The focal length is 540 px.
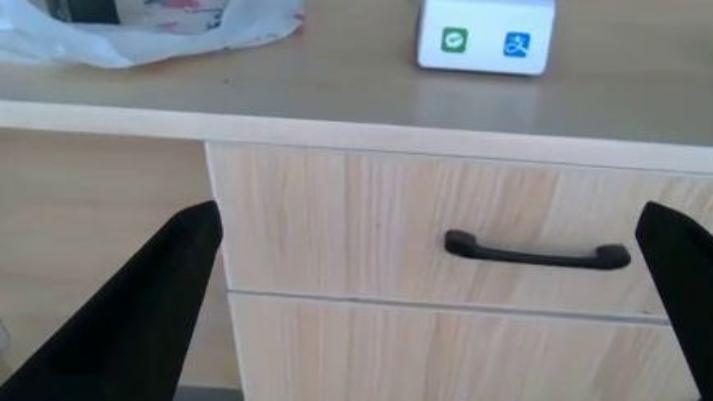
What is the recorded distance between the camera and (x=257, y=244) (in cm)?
40.3

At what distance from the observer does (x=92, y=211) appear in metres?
0.971

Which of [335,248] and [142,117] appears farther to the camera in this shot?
[335,248]

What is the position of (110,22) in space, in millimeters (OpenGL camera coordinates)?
(-198, 143, -456)

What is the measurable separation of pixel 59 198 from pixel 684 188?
959 mm

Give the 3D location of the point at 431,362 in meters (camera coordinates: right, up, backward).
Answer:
(0.064, -0.141, -0.454)

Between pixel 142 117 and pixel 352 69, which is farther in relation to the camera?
pixel 352 69

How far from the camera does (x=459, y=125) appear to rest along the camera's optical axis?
0.339 metres

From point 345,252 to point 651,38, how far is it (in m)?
0.338

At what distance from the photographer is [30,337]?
1201 millimetres

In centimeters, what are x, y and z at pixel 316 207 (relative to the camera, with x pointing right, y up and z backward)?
(-2.9, -0.6, -37.9)

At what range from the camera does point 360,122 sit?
340 millimetres

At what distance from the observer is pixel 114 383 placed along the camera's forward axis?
0.078 m

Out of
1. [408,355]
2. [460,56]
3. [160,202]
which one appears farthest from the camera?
[160,202]

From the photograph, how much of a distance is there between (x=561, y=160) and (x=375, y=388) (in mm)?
265

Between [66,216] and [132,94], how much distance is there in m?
0.729

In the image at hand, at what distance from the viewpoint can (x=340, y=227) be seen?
38.8 cm

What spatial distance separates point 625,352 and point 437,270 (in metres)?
0.194

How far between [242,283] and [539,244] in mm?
230

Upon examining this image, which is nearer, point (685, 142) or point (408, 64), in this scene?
point (685, 142)

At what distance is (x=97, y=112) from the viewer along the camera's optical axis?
1.156ft

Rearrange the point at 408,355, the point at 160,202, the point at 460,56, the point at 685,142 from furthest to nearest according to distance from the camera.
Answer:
the point at 160,202 > the point at 408,355 > the point at 460,56 > the point at 685,142

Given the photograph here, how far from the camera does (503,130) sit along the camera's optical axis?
1.105 feet
